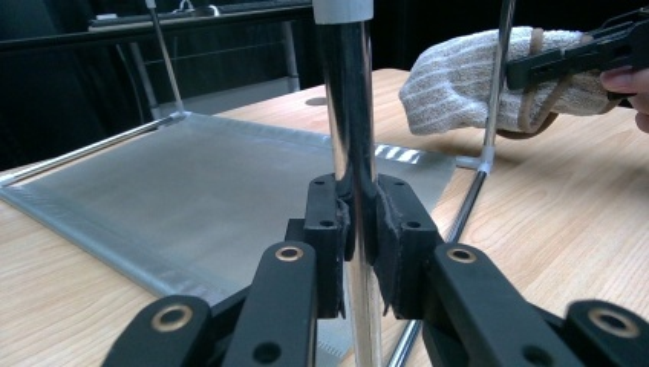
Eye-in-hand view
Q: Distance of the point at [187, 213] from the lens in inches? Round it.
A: 12 in
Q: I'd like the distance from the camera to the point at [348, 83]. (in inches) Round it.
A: 3 in
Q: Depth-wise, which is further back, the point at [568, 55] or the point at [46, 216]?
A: the point at [46, 216]
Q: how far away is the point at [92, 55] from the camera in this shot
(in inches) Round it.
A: 57 in
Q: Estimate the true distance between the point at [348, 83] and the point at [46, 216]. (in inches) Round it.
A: 15 in
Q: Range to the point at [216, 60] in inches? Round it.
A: 72 in
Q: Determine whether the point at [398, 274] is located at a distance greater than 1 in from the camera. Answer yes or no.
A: yes
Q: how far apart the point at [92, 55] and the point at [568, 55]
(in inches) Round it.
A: 69 in
